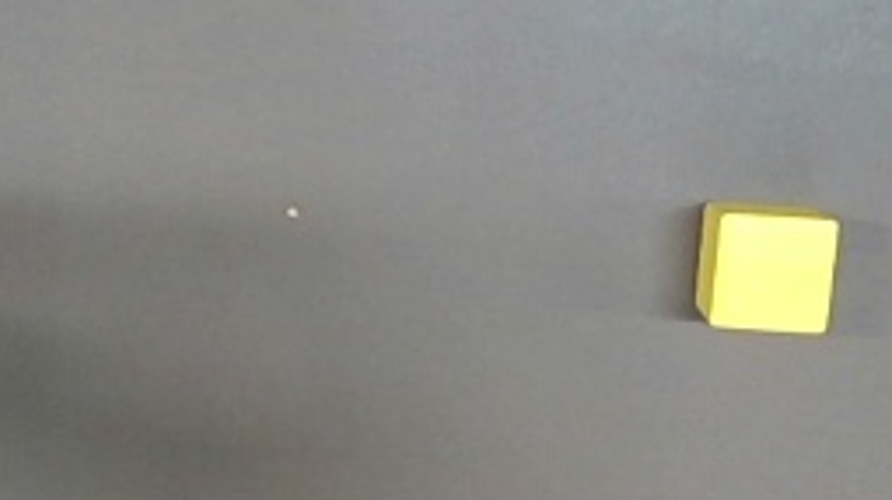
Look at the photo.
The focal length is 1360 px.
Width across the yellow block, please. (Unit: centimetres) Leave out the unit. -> 5.6
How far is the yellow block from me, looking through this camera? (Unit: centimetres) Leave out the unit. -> 57.2
